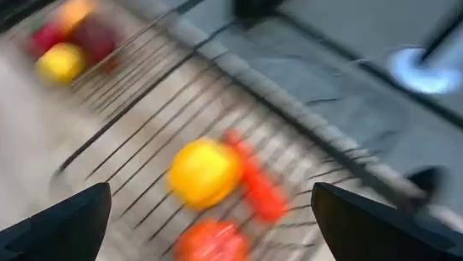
Query: Which way, closer to the camera or farther from it, must the plump yellow toy pepper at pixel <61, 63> be carried to arrive at the tomato at pixel <211, 248>?
Result: closer
Query: Is the tomato at pixel <211, 248> down or up from the plump yellow toy pepper as it appears in the image?
Result: down
Query: In the picture, would the tomato at pixel <211, 248> be moved right or left to get to the plump yellow toy pepper?
Result: left
Query: Compared with 10 cm, is the plump yellow toy pepper narrower?
Result: Yes.
